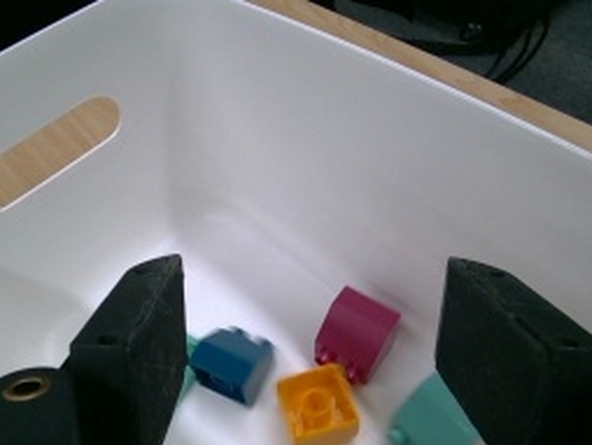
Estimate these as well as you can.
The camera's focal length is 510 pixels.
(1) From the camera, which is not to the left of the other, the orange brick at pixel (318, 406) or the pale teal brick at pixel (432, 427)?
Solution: The pale teal brick.
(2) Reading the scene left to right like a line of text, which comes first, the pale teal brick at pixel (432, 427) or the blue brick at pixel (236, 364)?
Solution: The blue brick.
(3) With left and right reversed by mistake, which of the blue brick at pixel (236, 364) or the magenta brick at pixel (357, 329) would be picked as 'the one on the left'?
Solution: The magenta brick.
